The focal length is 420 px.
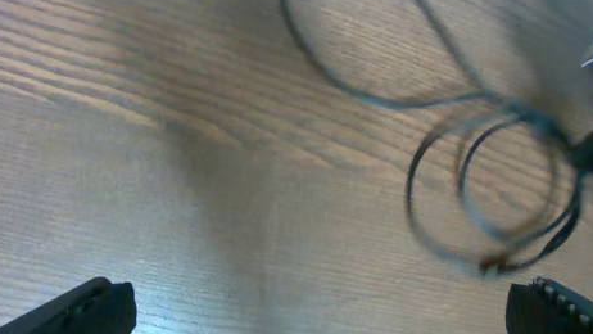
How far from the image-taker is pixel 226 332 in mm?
307

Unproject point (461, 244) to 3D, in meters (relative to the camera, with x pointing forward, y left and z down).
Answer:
(0.363, -0.147, 0.069)

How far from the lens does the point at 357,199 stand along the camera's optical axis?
0.346 m

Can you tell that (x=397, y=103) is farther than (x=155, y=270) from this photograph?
Yes

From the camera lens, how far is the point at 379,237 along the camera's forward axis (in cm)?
34.5

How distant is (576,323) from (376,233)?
276 millimetres

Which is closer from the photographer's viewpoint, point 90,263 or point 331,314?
point 90,263

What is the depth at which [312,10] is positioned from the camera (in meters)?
0.365

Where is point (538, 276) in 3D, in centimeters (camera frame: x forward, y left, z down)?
(37.6, -22.6, 10.3)

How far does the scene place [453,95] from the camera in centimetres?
38.6

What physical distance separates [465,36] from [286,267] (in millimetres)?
281

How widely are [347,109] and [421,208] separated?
0.354ft

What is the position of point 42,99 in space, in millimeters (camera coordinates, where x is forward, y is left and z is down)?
(303, 178, -48)

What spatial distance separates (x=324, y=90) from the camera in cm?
35.4

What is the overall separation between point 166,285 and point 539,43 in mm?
429

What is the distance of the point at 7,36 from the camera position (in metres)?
0.304

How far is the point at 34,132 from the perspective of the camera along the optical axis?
298 millimetres

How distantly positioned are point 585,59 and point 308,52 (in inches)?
12.59

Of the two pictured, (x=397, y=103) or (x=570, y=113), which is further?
(x=570, y=113)

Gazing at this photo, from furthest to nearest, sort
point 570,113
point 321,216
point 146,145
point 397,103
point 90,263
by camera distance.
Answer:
point 570,113 → point 397,103 → point 321,216 → point 146,145 → point 90,263

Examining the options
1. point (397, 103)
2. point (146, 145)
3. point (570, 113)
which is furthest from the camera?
point (570, 113)

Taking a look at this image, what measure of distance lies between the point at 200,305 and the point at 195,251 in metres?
0.038

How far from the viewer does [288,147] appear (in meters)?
0.339
